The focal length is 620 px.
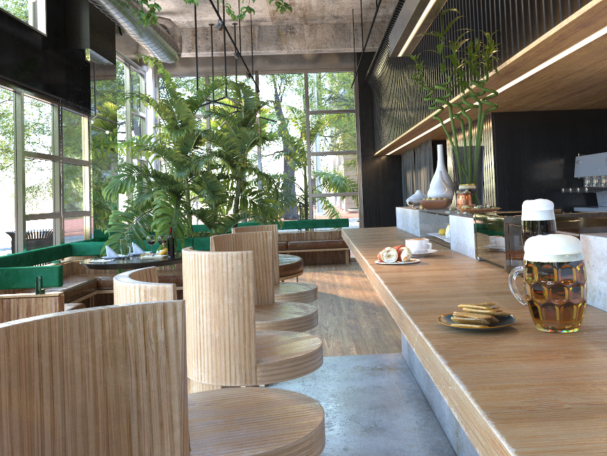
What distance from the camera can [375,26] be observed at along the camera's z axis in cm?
1104

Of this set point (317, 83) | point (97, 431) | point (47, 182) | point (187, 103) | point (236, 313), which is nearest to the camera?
point (97, 431)

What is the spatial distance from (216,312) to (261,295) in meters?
1.22

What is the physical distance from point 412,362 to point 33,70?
537 cm

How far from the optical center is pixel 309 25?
36.3 ft

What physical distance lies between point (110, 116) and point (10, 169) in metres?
2.12

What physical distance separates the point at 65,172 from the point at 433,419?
20.2ft

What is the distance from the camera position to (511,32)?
3537 mm

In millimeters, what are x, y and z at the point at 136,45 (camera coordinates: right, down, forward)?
(-3008, -3274, 11070)

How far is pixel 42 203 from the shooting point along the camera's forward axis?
753cm

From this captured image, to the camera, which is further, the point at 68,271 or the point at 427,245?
the point at 68,271

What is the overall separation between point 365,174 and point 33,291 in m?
6.87

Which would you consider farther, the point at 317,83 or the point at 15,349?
the point at 317,83

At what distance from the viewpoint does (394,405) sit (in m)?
3.48

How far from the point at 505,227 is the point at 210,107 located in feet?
35.3

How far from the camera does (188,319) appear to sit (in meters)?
2.42

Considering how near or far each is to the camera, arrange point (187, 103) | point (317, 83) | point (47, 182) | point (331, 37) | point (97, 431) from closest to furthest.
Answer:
point (97, 431) → point (47, 182) → point (187, 103) → point (331, 37) → point (317, 83)

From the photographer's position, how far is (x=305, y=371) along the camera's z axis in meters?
2.39

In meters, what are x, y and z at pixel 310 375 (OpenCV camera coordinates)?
(0.05, 0.95, 4.14)

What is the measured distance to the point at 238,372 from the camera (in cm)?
231

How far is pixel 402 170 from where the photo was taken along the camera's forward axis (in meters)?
11.4

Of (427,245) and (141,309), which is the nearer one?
(141,309)

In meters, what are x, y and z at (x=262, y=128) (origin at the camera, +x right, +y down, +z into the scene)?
(-0.80, -1.94, 12.06)
